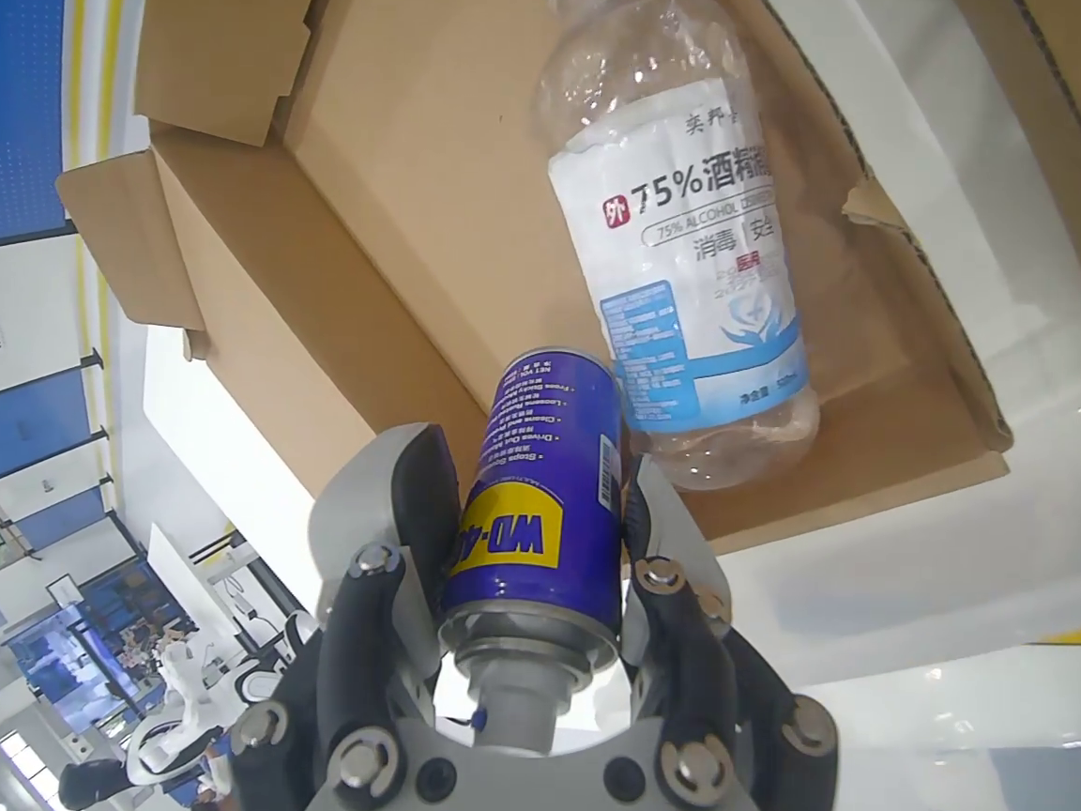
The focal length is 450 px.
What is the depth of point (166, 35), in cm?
17.8
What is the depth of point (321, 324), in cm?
23.9
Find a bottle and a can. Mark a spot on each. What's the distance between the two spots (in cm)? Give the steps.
Bottle: at (646, 102), depth ~ 11.3 cm
Can: at (541, 533), depth ~ 10.6 cm
Difference across the image ~ 11.4 cm
Depth difference = 11.3 - 10.6 = 0.7 cm
Distance = sqrt(difference across the image**2 + depth difference**2) = sqrt(11.4**2 + 0.7**2) = 11.4 cm
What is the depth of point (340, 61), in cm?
20.9
